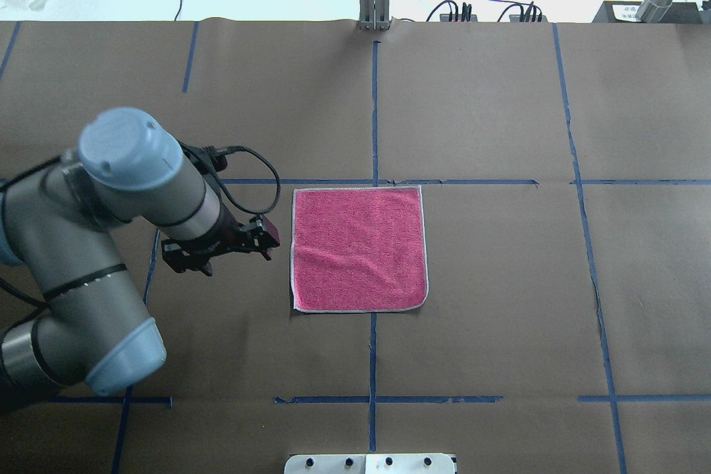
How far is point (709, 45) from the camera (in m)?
1.02
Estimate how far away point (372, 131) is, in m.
0.94
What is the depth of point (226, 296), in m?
0.82
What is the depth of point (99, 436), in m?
0.73
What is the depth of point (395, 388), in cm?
76.1
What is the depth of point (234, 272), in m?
0.83
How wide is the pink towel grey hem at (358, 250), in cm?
24.7
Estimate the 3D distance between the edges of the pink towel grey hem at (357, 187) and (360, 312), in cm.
24.1
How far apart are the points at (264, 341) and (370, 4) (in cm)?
71.1
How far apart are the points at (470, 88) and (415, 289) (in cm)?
45.7
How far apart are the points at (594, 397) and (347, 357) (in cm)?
41.4
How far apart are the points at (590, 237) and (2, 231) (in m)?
0.85
